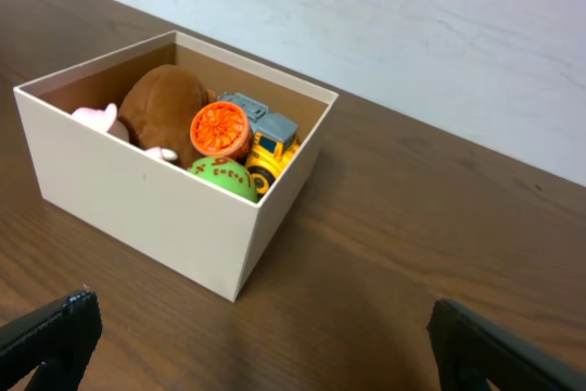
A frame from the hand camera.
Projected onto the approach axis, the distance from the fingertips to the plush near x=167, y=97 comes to 9.4 in.
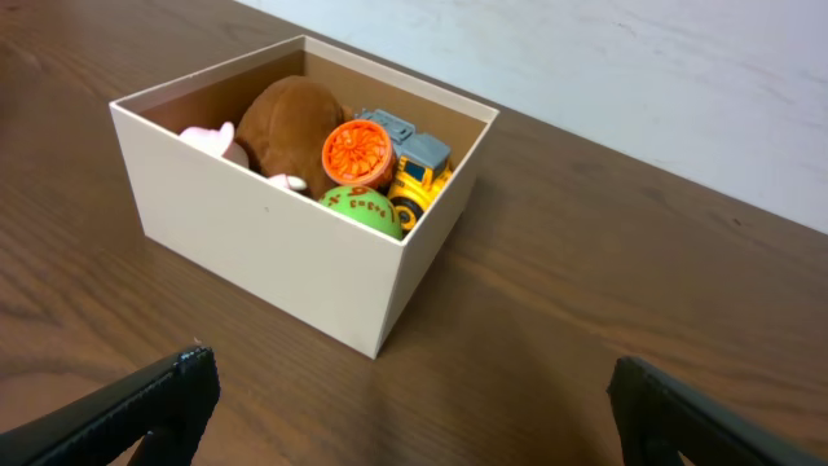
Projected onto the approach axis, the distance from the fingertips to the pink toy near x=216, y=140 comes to 7.7 in.
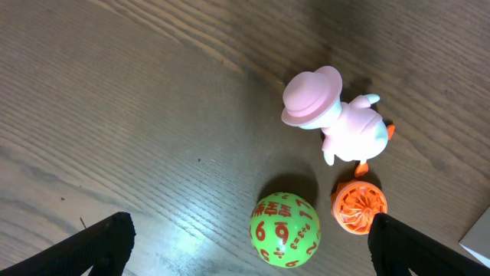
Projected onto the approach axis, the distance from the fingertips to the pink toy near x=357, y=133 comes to 5.1 in.
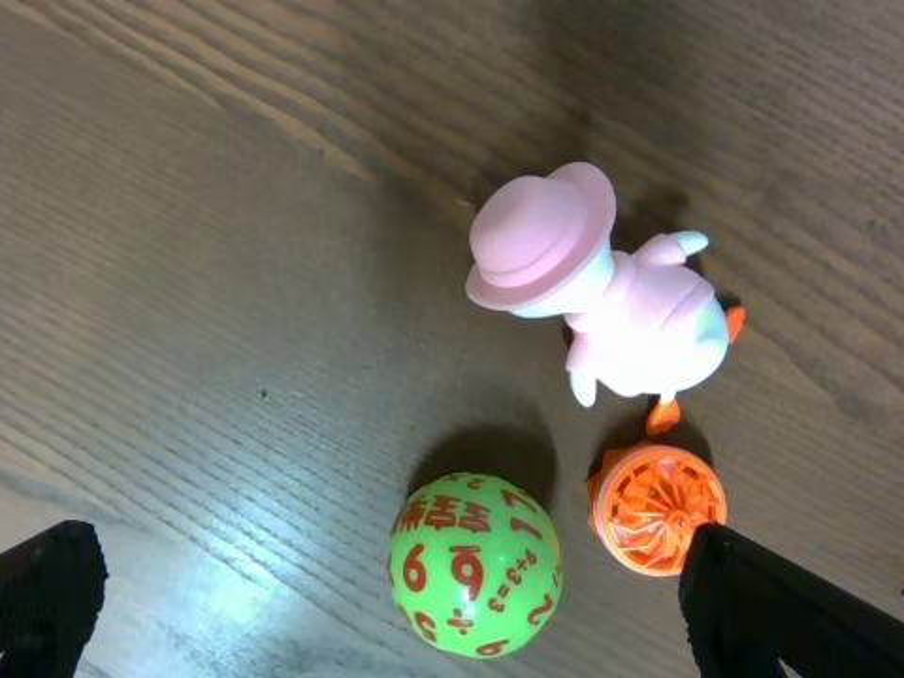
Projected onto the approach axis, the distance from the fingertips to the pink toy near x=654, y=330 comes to 5.1 in.
